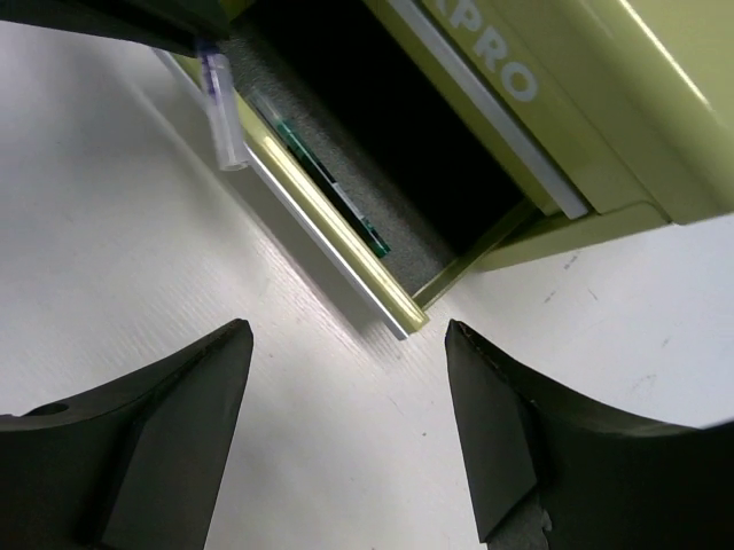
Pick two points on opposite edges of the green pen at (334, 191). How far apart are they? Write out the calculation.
Real size ≈ 14.2 cm
Edges: (253, 91), (384, 253)
Size in the image = √((384 - 253)² + (253 - 91)²) = 208 px
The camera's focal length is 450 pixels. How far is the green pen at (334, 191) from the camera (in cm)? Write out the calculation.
Distance = focal length × real size / size in the image = 450 × 14.2 / 208 = 30.7 cm
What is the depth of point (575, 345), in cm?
35.0
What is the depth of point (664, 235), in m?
0.37
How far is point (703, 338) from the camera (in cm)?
37.1
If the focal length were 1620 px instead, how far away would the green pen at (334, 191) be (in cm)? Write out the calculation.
Distance = focal length × real size / size in the image = 1620 × 14.2 / 208 = 110.6 cm
